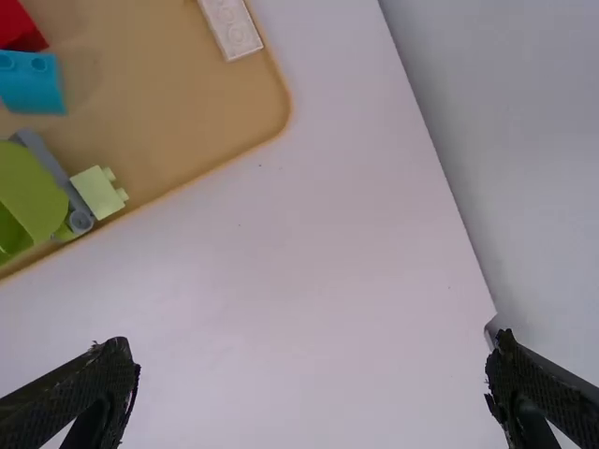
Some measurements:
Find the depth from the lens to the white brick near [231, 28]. That's 28.6 cm.
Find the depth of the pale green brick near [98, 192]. That's 23.9 cm.
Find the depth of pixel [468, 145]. That's 38.7 cm.
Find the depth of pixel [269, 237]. That's 32.8 cm.
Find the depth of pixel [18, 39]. That's 22.2 cm.
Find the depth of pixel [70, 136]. That's 25.6 cm.
